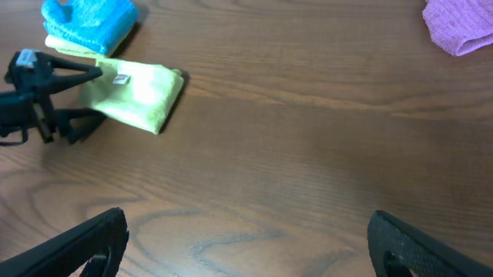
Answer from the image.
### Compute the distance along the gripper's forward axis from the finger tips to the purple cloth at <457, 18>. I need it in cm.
Roughly 31.3 cm.

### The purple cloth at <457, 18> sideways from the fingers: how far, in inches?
11.6 in right.

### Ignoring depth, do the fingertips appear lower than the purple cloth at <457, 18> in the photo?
Yes.

